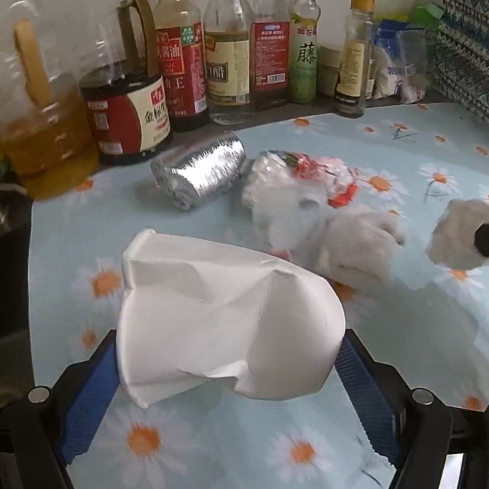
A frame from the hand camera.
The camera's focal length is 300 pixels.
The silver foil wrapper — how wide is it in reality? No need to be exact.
5 cm
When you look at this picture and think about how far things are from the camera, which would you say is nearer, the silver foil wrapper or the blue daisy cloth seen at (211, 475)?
The blue daisy cloth
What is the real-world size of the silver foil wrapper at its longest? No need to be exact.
9 cm
